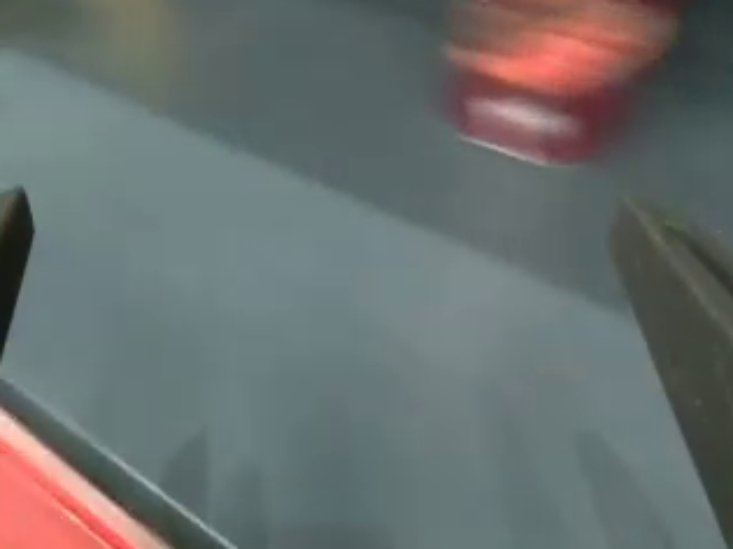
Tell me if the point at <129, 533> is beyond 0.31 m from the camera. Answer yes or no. no
